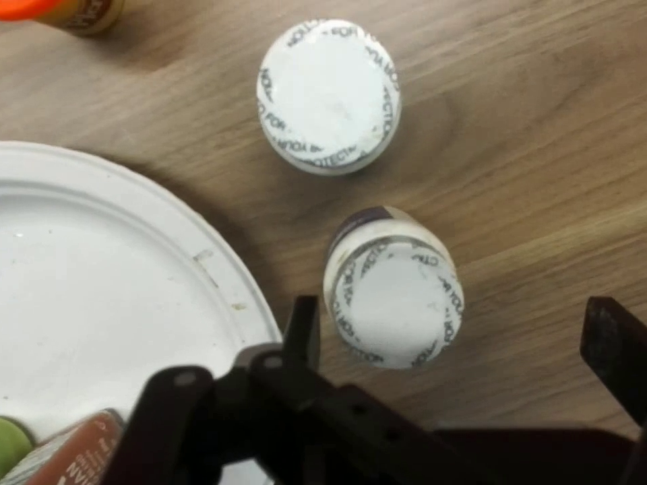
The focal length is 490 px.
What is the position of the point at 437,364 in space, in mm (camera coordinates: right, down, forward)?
(55, 60, 237)

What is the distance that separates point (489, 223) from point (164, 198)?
14.2 cm

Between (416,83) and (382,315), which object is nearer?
(382,315)

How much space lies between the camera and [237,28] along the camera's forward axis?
214 mm

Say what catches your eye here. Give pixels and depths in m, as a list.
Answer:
- white pill bottle (395, 296): 0.144 m

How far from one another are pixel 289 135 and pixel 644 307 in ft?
0.645

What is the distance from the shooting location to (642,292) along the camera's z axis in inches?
8.91

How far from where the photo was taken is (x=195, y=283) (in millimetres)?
226

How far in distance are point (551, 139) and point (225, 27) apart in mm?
151

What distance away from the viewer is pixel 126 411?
0.245m

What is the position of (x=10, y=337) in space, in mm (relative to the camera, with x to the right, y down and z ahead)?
(-144, 44, 240)

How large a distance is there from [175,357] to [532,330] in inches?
6.72

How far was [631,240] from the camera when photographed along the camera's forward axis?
0.729 ft

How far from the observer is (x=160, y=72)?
0.715 feet

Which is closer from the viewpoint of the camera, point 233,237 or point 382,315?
point 382,315

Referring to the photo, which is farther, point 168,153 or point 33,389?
point 33,389

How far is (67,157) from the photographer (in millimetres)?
204

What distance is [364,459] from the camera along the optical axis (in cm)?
8.0
